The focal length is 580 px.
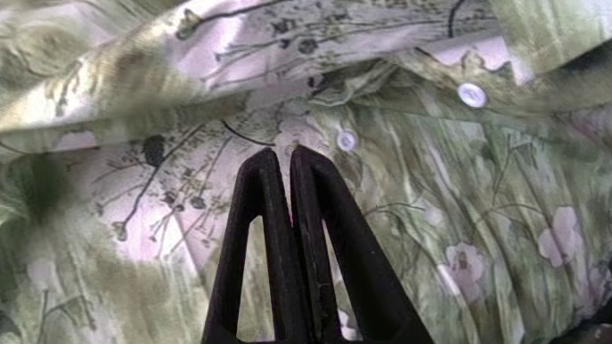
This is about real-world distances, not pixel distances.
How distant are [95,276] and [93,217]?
0.108 feet

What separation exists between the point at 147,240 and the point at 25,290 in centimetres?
7.0

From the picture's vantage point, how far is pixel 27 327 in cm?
28.2

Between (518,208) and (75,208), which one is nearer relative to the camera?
(75,208)

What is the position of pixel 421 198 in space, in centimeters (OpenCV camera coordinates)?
(7.5, 1.8, 40.1)

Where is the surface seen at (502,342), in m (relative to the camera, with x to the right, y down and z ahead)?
(0.139, 0.123, 0.432)

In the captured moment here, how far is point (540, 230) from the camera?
443mm

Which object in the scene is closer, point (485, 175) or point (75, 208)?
point (75, 208)

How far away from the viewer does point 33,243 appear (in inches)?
11.52

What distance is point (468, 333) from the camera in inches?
16.06

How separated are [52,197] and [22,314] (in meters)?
0.06

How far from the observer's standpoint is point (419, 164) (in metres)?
0.41

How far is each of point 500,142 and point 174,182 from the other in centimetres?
24.3

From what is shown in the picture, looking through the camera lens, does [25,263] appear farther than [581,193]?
No

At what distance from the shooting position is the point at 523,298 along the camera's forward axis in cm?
43.5

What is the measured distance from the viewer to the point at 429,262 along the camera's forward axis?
0.39 m

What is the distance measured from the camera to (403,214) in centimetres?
39.4

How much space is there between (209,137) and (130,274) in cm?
9.2

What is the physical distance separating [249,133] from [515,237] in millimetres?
212

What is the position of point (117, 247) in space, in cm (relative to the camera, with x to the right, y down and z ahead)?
(-10.6, 4.2, 31.2)

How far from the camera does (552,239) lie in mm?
451
